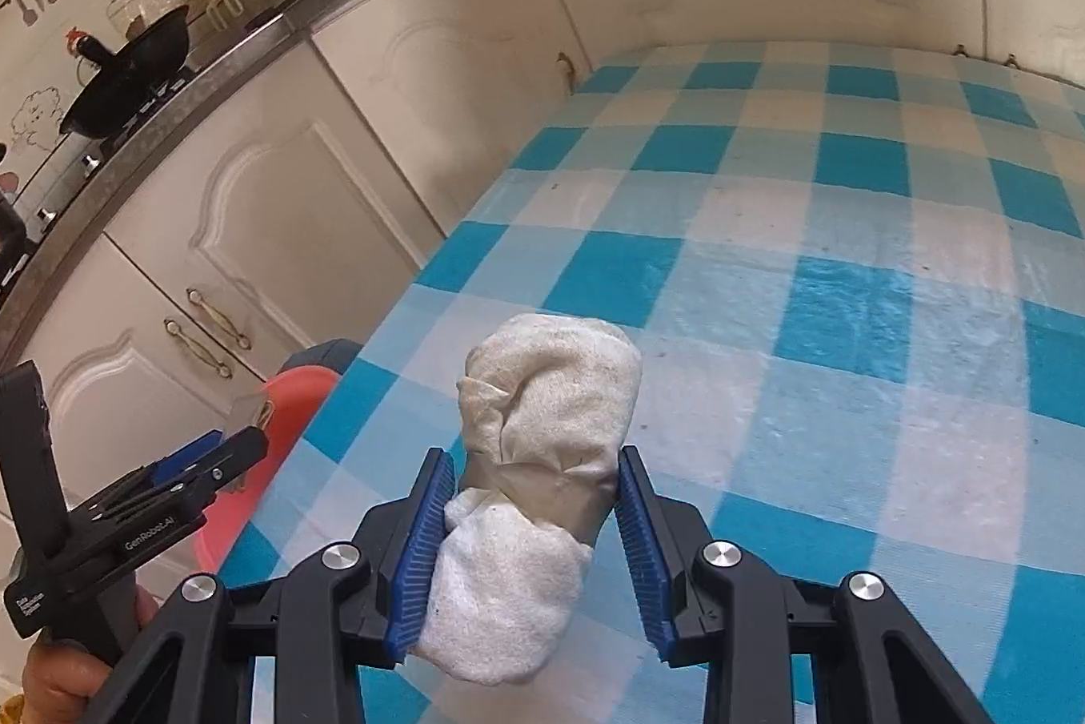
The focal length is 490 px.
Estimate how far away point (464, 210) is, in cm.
80.8
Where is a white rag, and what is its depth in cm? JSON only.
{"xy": [546, 388], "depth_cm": 11.8}
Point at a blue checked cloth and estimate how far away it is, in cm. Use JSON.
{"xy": [888, 279], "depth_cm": 17.0}
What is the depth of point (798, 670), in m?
0.104
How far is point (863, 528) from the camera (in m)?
0.122
